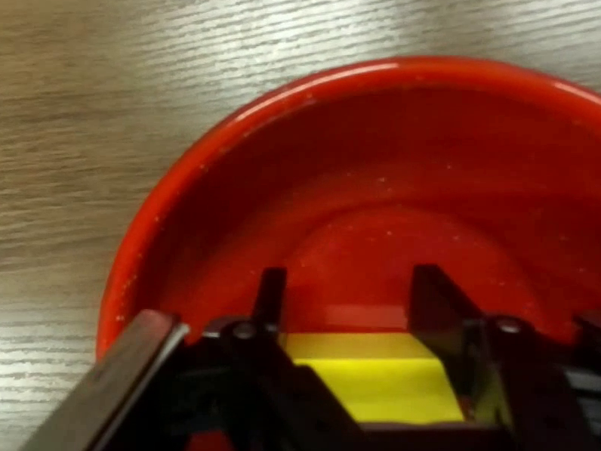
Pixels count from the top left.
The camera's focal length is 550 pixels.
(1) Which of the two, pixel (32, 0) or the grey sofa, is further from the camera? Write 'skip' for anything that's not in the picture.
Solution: skip
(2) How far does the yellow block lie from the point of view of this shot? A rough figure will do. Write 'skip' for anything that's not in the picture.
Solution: Close to 14 cm.
